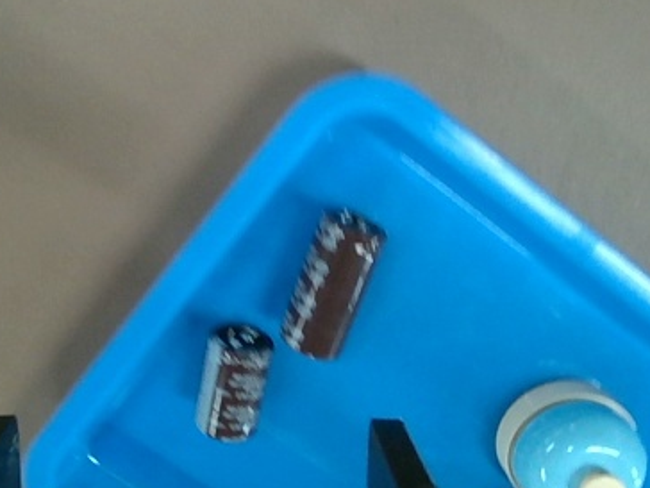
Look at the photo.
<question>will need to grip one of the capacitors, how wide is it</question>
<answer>about 2.8 centimetres</answer>
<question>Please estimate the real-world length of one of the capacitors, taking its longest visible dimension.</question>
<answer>about 5.3 centimetres</answer>
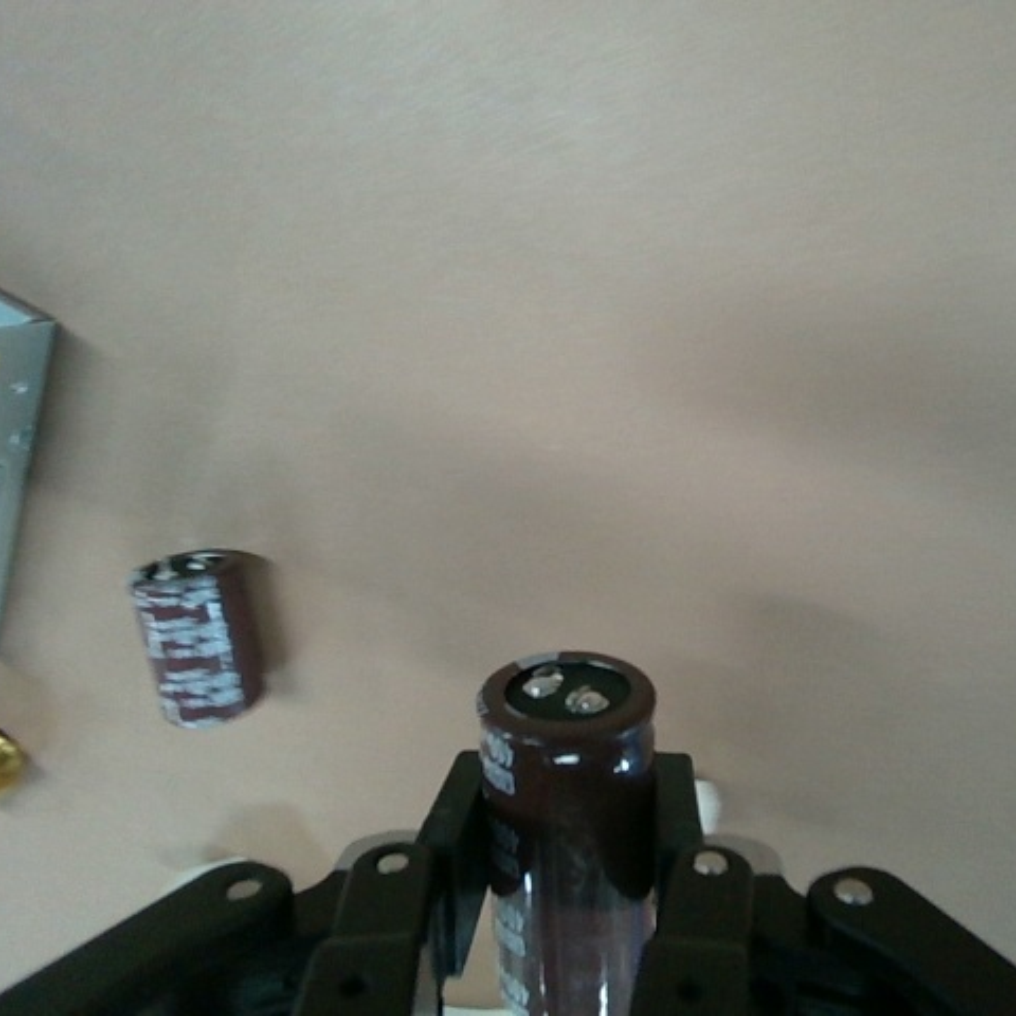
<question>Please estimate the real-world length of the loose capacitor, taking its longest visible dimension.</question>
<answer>about 5.1 centimetres</answer>
